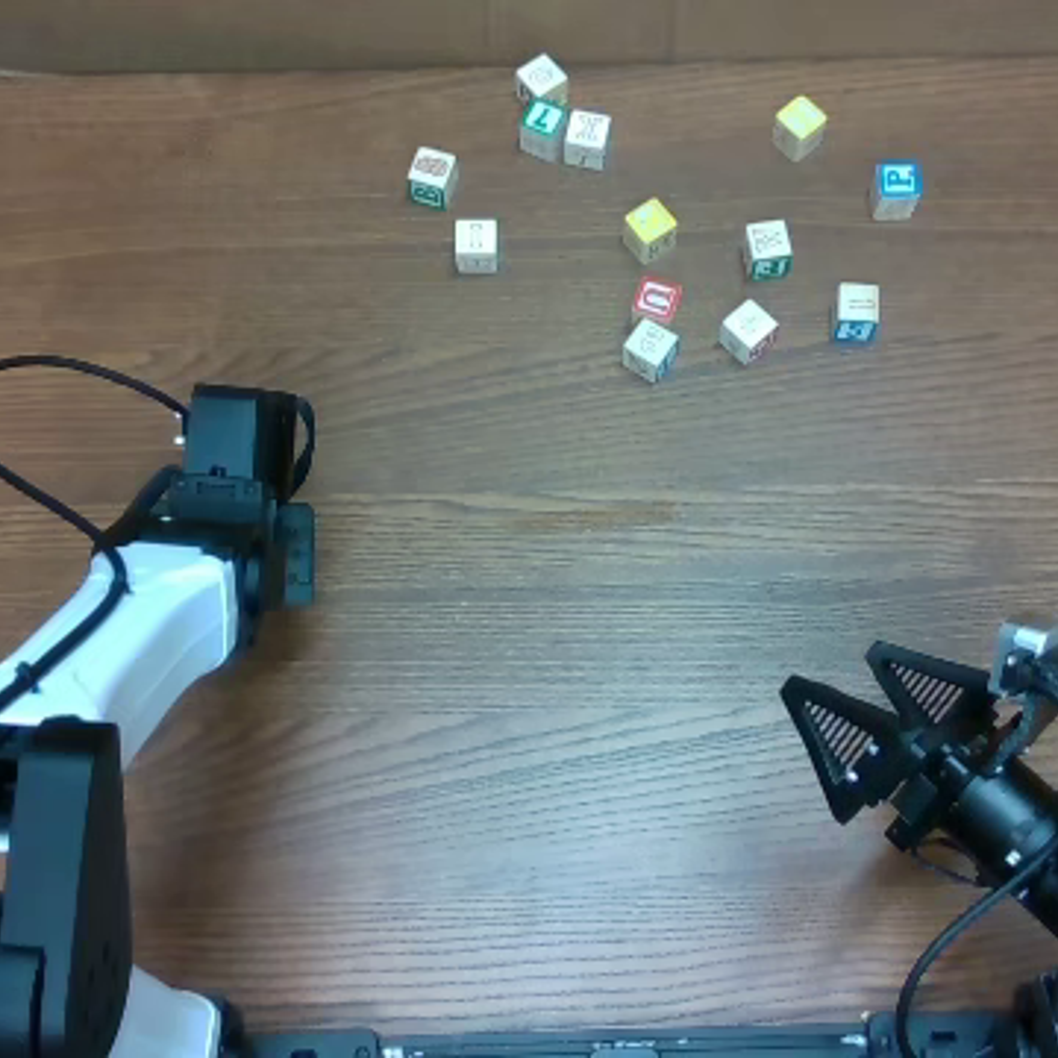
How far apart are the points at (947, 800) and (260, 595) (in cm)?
37.0
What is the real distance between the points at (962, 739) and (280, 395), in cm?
40.9
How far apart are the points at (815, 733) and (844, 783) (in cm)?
3.0
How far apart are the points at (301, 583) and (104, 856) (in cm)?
39.2
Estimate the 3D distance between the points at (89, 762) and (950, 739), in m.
0.437
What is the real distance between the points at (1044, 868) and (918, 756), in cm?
9.1
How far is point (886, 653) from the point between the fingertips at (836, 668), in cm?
4.7
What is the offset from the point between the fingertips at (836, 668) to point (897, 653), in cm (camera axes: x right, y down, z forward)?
4.2, -0.6, 2.5
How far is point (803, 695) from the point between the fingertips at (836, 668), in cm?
5.3
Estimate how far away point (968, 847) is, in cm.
70.8
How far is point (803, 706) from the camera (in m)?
0.729
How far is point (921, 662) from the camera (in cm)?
79.0
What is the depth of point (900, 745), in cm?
67.5
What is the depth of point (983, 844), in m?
0.699
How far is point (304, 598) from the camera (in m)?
0.847
